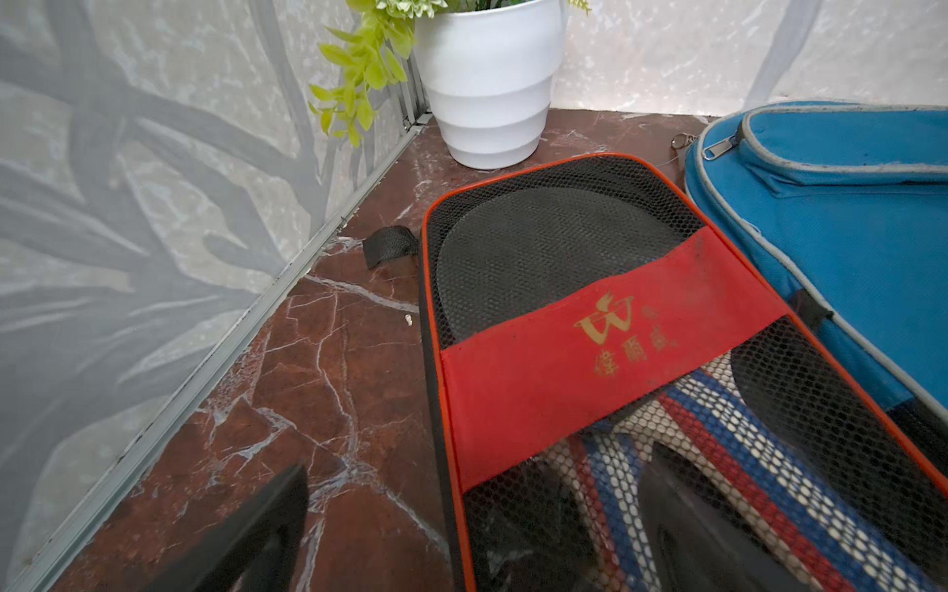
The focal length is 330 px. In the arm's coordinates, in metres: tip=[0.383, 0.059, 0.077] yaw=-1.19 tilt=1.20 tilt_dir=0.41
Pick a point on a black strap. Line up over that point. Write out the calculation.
Black strap: pixel (393, 243)
Spot straight below the gripper: (481, 510)
Offset right in the picture ≈ -0.060 m
Offset up in the picture ≈ 0.154 m
Picture right, in the arm's axes = (cos(yaw), sin(yaw)) = (cos(-1.19), sin(-1.19)) = (0.372, -0.928)
Picture up, in the arm's axes = (-sin(yaw), cos(yaw)) = (0.928, 0.372)
Move = offset right · picture right + offset up · picture up = -0.060 · (0.372, -0.928) + 0.154 · (0.928, 0.372) = (0.121, 0.113) m
Goal = tip + move = (0.383, 0.059) + (0.121, 0.113) = (0.504, 0.172) m
Length of the move = √(0.121² + 0.113²) = 0.166 m
Lined up to begin with (within 0.02 m)? 0.166 ≥ 0.02, so no
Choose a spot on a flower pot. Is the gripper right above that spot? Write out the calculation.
Flower pot: pixel (489, 56)
Spot straight below the gripper: (481, 510)
Offset right in the picture ≈ 0.015 m
Offset up in the picture ≈ 0.237 m
Picture right, in the arm's axes = (cos(yaw), sin(yaw)) = (cos(-1.19), sin(-1.19)) = (0.372, -0.928)
Picture up, in the arm's axes = (-sin(yaw), cos(yaw)) = (0.928, 0.372)
Move = offset right · picture right + offset up · picture up = 0.015 · (0.372, -0.928) + 0.237 · (0.928, 0.372) = (0.226, 0.074) m
Goal = tip + move = (0.383, 0.059) + (0.226, 0.074) = (0.609, 0.133) m
Length of the move = √(0.226² + 0.074²) = 0.238 m
Lined up (within 0.02 m)? 0.238 ≥ 0.02, so no
